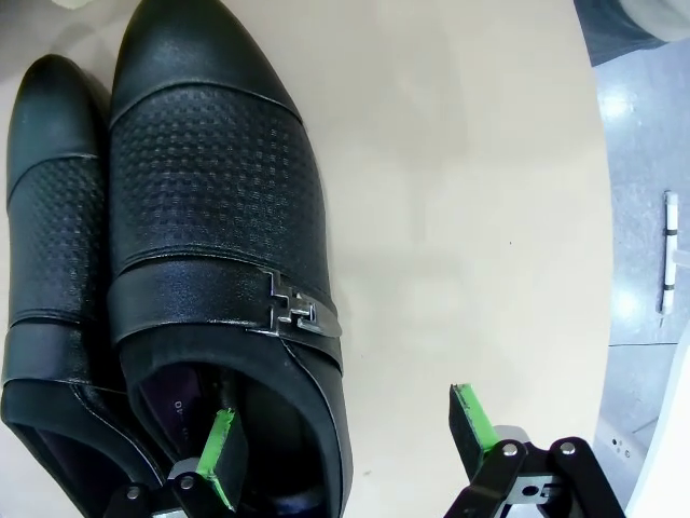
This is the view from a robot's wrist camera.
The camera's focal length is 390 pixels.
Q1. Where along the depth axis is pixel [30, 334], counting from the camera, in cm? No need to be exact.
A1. It's about 11 cm away.

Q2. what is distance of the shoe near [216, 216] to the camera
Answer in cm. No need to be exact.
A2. That's 13 cm.

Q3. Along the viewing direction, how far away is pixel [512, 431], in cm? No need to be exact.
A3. 10 cm or so.

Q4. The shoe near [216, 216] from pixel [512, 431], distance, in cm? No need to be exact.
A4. It's about 12 cm.

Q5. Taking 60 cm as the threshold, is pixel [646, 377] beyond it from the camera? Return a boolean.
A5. True

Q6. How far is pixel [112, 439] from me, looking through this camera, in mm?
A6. Estimated at 120 mm.

